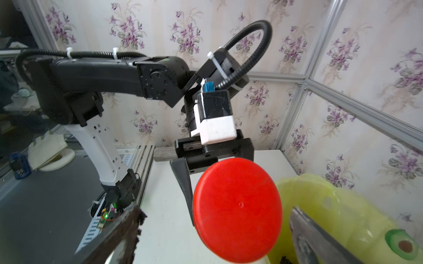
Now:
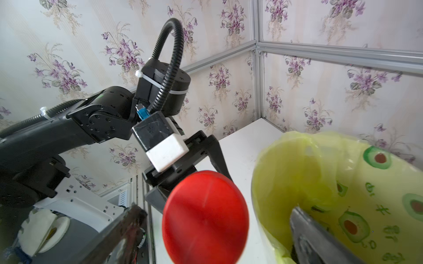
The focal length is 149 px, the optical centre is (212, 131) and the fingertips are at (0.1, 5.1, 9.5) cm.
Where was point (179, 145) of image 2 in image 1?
[233, 128]
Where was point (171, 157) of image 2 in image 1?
[223, 134]
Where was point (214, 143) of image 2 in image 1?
[250, 146]
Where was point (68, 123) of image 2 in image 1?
[131, 70]
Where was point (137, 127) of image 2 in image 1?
[205, 95]
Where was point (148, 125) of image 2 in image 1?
[214, 97]
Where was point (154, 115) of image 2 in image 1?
[223, 92]
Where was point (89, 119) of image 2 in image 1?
[150, 75]
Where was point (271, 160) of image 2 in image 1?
[287, 192]
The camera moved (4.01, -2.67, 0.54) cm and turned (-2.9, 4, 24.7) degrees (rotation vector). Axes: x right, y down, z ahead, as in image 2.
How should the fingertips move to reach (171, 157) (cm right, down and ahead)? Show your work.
Match in image 1: (223, 134)
Lens distortion: small
With the camera's turn undone = (223, 134) rotated by (2.9, -4, -24.7) degrees = (212, 124)
Disparity in x = 212 - 171 = 41 px
Pixels from centre = 212 - 212 = 0 px
Depth = (focal length * move right - pixels from centre * move ahead) / disparity = (149 * 4.01 - 0 * 0.54) / 41 = (597.49 - 0) / 41 = 597.49 / 41 = 14.6 cm
Right of the camera ~ -4.1 cm
Down from the camera ~ 2.4 cm
From the fingertips = (right, down, depth) - fingertips = (-4.1, 2.4, 14.6) - (0.1, 5.1, 9.5) = (-4.2, -2.7, 5.1) cm
Is that point where the fingertips would close? no
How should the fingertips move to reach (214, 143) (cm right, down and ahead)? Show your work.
Match in image 1: (250, 146)
Lens distortion: small
With the camera's turn undone = (250, 146) rotated by (2.9, -4, -24.7) degrees = (241, 124)
Disparity in x = 241 - 214 = 27 px
Pixels from centre = 241 - 212 = 29 px
Depth = (focal length * move right - pixels from centre * move ahead) / disparity = (149 * 4.01 - 29 * 0.54) / 27 = (597.49 - 15.66) / 27 = 581.83 / 27 = 21.5 cm
Right of the camera = (x - centre x) * depth / focal length = (214 - 212) * 21.5 / 149 = 0.3 cm
Down from the camera = (y - centre y) * depth / focal length = (143 - 131) * 21.5 / 149 = 1.7 cm
From the fingertips = (right, down, depth) - fingertips = (0.3, 1.7, 21.5) - (0.1, 5.1, 9.5) = (0.2, -3.4, 12.0) cm
Is that point where the fingertips would close? no
